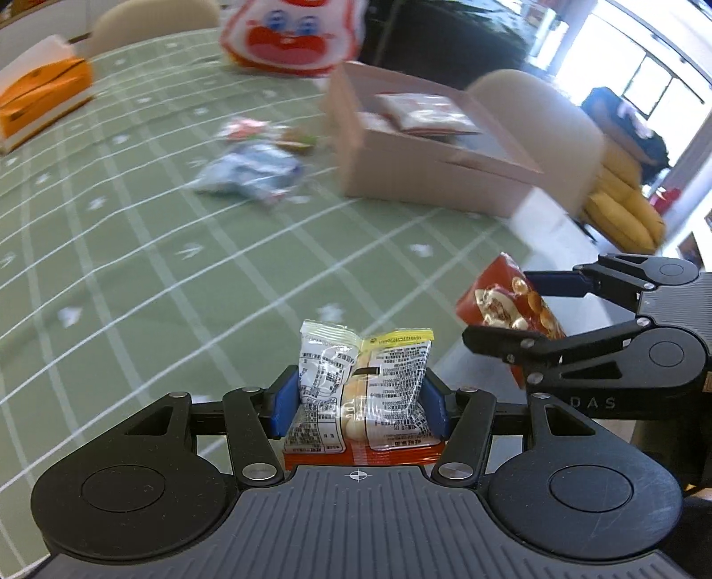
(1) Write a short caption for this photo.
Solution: Robot gripper holding a snack packet above a table
(2) How do pixel 320,203 and the red packet seen at 507,307 compare, which is closer to the camera?
Solution: The red packet seen at 507,307
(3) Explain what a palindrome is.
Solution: A palindrome is a word or phrase that reads the same forwards and backwards, such as "level".
(4) From where this photo was taken, how far away is the green checked tablecloth seen at 178,250?
Solution: 20.8 centimetres
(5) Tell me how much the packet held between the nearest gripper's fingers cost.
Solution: I can't tell what the packet cost from the photo.
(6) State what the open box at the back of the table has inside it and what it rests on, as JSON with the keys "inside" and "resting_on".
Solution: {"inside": "a shiny packet", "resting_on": "a green tablecloth with white lines"}
